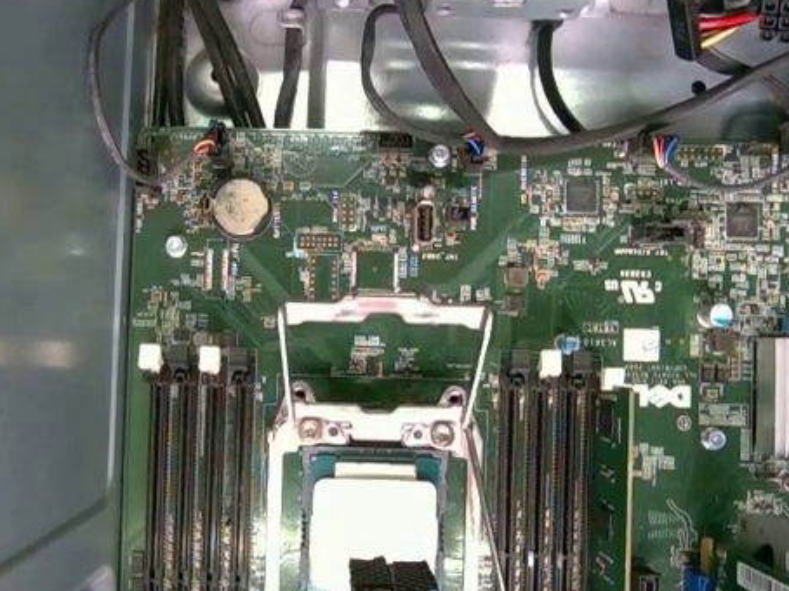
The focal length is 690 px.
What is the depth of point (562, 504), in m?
0.241
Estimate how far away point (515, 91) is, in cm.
26.3
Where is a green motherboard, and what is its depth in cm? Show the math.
Pixel: (628, 289)
Opposite edges: (127, 405), (753, 410)
Span in the image = √((753 − 127)² + (410 − 405)²) = 626 px
True span ≈ 22.5 cm
Depth = focal length × true span ÷ span in the image = 690 × 22.5 ÷ 626 = 24.8 cm
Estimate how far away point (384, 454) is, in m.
0.241
